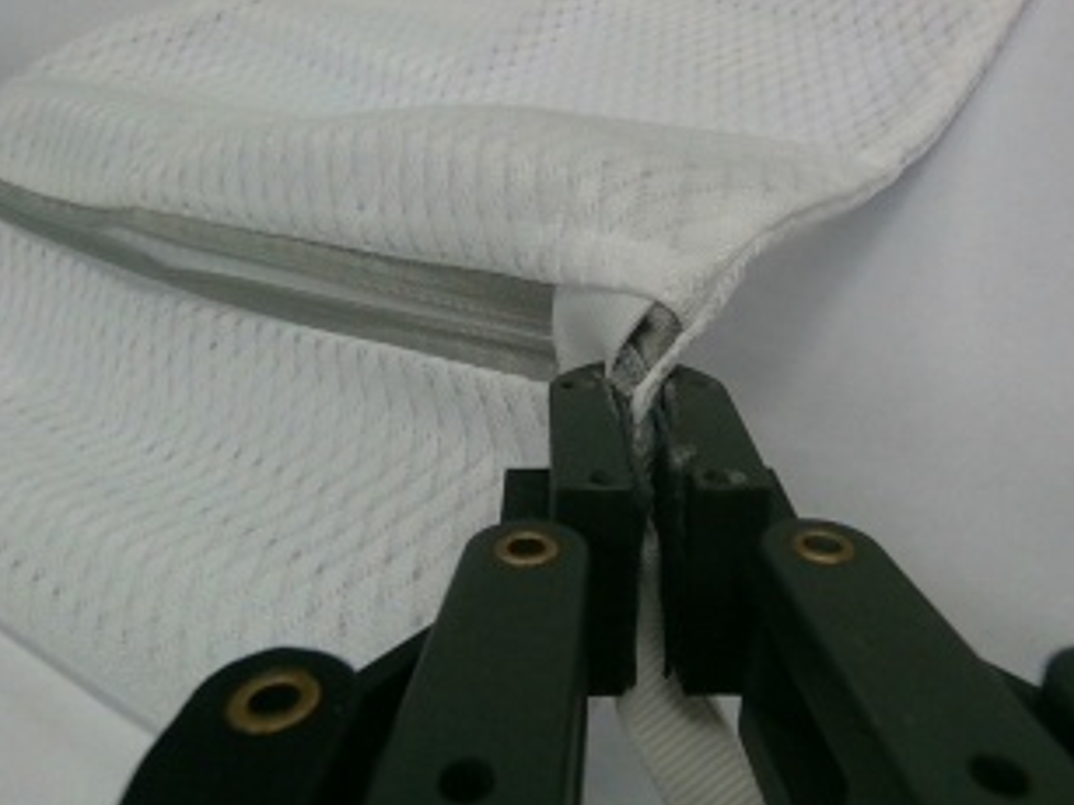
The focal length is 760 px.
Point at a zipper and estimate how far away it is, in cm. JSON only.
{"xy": [456, 313], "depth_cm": 14.7}
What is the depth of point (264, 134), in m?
0.17
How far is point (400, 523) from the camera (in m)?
0.13
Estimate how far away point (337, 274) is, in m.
0.16
